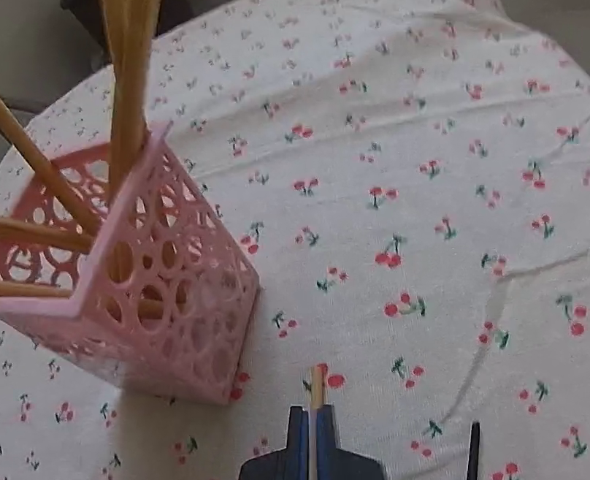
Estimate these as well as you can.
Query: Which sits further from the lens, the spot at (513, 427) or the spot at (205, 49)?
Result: The spot at (205, 49).
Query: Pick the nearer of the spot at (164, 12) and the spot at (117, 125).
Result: The spot at (117, 125).
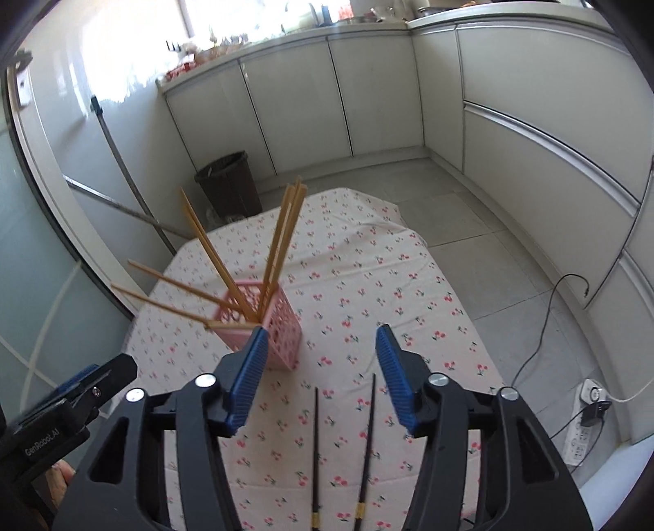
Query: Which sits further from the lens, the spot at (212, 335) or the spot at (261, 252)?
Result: The spot at (261, 252).
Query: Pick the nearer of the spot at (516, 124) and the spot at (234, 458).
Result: The spot at (234, 458).
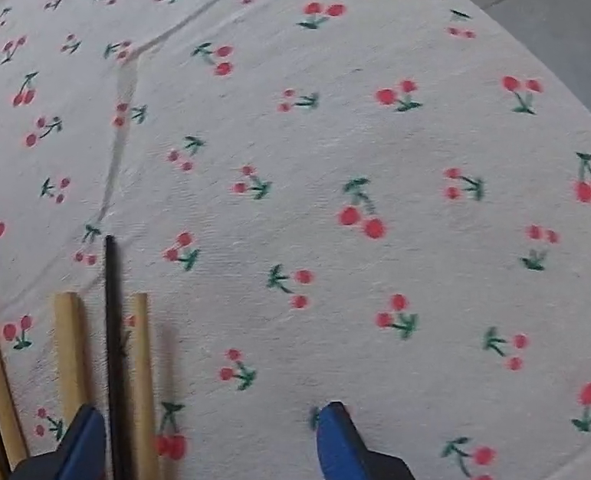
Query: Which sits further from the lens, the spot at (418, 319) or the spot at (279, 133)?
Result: The spot at (279, 133).
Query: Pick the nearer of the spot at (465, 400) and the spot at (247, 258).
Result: The spot at (465, 400).
